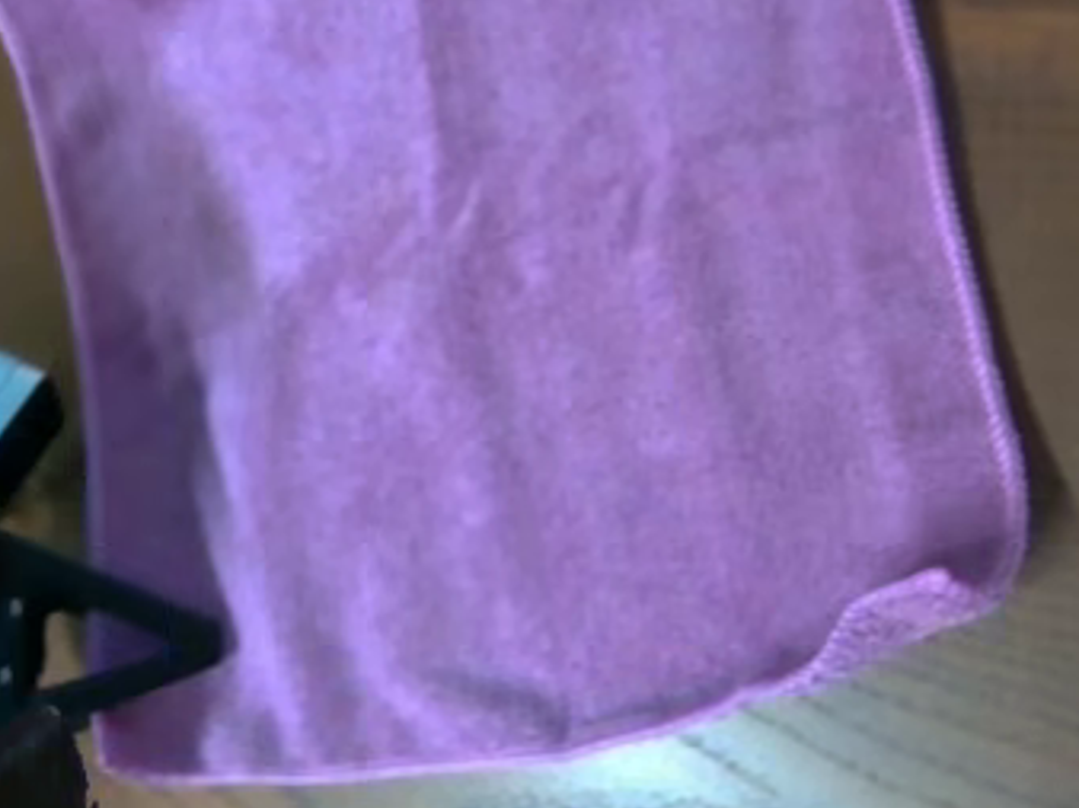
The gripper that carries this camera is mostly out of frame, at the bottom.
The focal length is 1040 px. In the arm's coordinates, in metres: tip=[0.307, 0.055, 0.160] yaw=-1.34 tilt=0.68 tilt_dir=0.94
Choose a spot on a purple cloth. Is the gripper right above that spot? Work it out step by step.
Purple cloth: at (553, 432)
Where the gripper would land: (899, 593)
Gap right in the picture ≈ -0.097 m
Gap up in the picture ≈ 0.039 m
Picture right, in the arm's axes = (cos(yaw), sin(yaw)) = (cos(-1.34), sin(-1.34)) = (0.229, -0.973)
Picture up, in the arm's axes = (-sin(yaw), cos(yaw)) = (0.973, 0.229)
Move = gap right × picture right + gap up × picture up = -0.097 × (0.229, -0.973) + 0.039 × (0.973, 0.229) = (0.016, 0.103) m
Goal = tip + move = (0.307, 0.055) + (0.016, 0.103) = (0.323, 0.158) m
Length of the move = √(0.016² + 0.103²) = 0.104 m
Lined up (within 0.02 m)? 0.104 ≥ 0.02, so no
